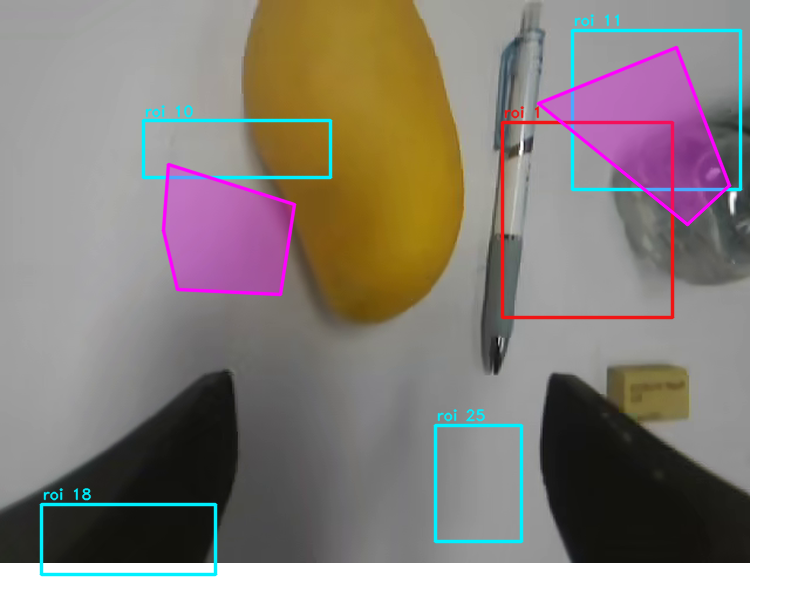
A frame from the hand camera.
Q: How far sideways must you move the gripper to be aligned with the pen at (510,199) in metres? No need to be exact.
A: right: 0.05
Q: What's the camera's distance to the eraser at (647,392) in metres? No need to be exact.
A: 0.24
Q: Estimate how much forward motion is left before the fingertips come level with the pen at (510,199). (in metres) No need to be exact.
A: 0.12
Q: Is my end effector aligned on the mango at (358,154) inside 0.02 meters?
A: no
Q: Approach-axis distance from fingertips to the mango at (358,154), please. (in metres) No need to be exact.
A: 0.07
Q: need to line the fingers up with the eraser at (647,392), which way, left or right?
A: right
